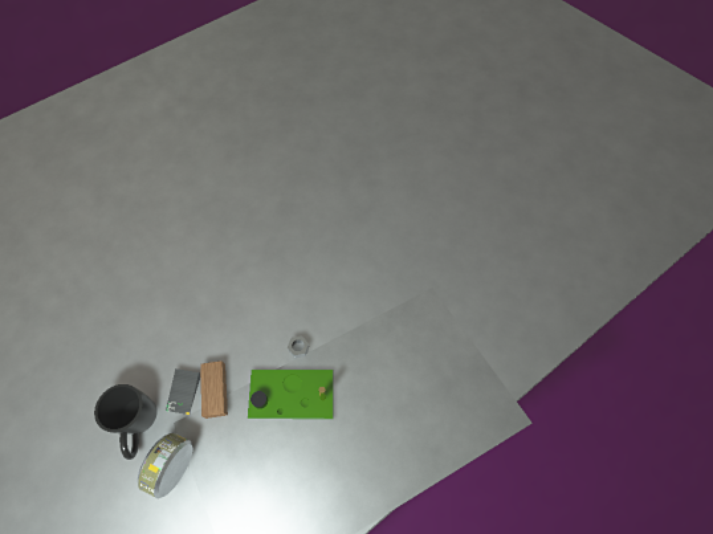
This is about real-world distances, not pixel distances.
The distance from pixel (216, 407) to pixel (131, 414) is 146 mm.
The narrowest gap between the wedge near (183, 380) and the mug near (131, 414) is 14 mm.
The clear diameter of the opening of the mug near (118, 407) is 62 mm.
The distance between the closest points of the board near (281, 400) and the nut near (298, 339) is 22 mm.
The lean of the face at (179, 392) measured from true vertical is 78°.
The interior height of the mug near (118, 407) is 65 mm.
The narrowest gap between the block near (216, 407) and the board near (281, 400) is 34 mm.
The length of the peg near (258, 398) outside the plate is 18 mm.
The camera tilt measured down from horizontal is 60°.
